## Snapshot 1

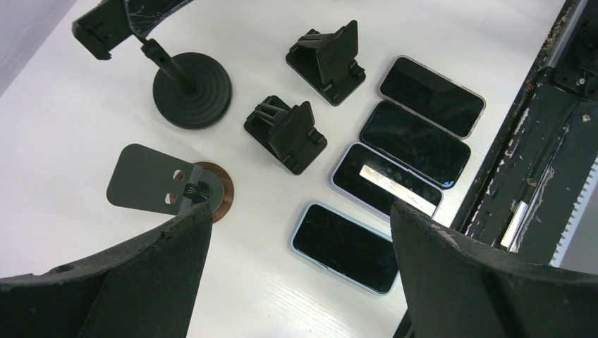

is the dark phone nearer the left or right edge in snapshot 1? right
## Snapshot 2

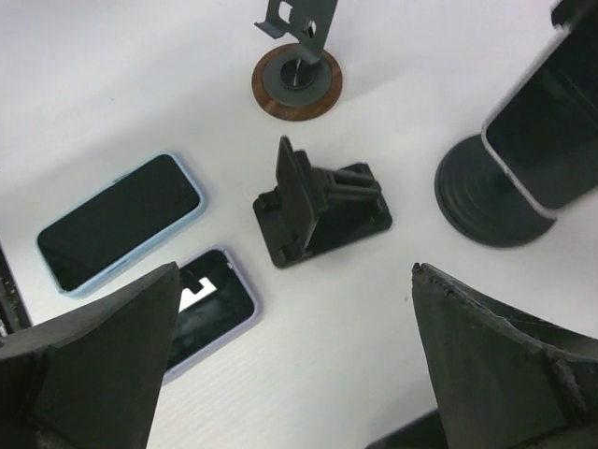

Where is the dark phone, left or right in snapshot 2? left
